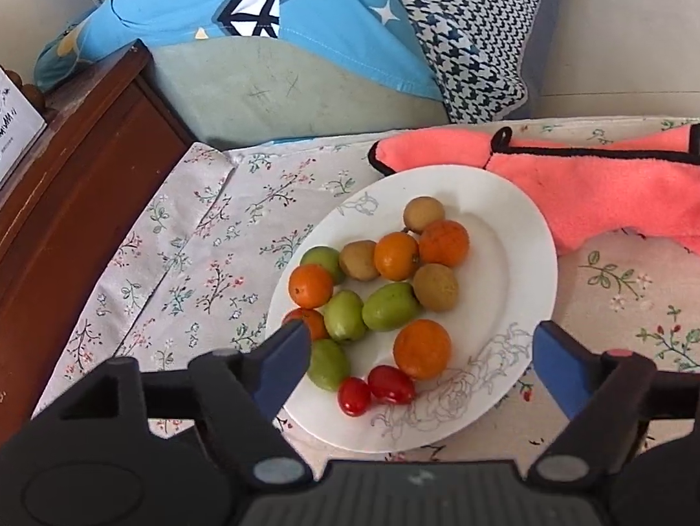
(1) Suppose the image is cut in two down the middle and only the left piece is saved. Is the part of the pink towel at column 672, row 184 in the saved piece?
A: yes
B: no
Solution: B: no
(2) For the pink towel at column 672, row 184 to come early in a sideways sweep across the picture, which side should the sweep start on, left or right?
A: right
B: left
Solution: A: right
